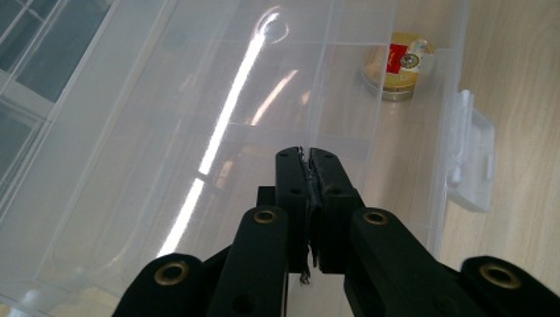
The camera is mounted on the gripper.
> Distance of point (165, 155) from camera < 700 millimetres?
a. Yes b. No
a
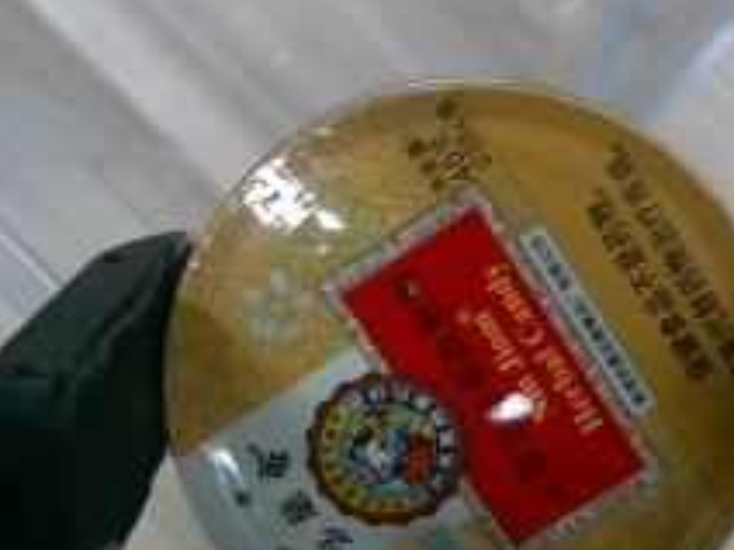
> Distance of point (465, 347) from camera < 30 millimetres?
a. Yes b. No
b
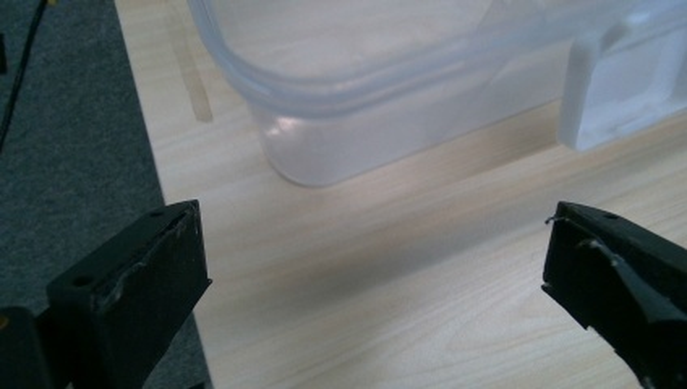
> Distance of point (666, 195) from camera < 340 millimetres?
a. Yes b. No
a
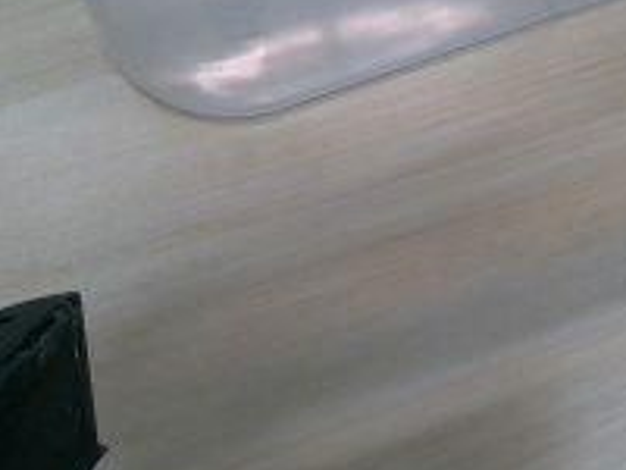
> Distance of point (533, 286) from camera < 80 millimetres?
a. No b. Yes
a
